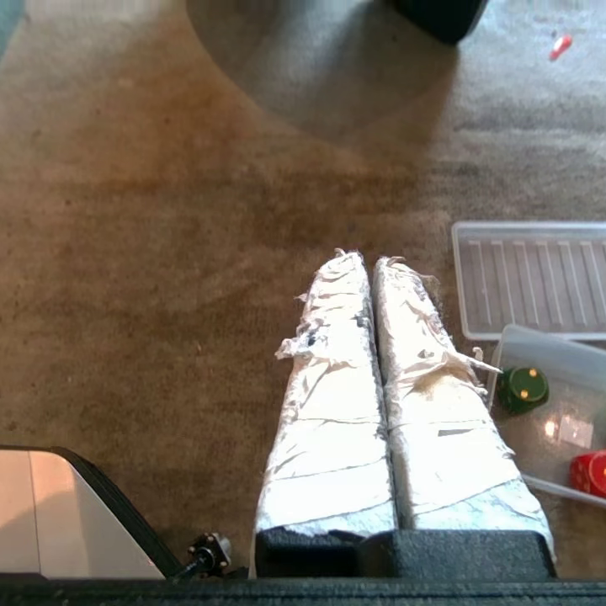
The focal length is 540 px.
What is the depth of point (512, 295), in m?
0.754
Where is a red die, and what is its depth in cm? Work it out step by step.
Pixel: (598, 468)
Endpoints: (599, 450), (599, 496)
Apparent size = 496 − 450 = 46 px
True size ≈ 5.1 cm
Distance from the camera = focal length × true size ÷ apparent size = 540 × 5.1 ÷ 46 = 59.9 cm
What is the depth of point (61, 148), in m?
0.871
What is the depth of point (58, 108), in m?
0.907
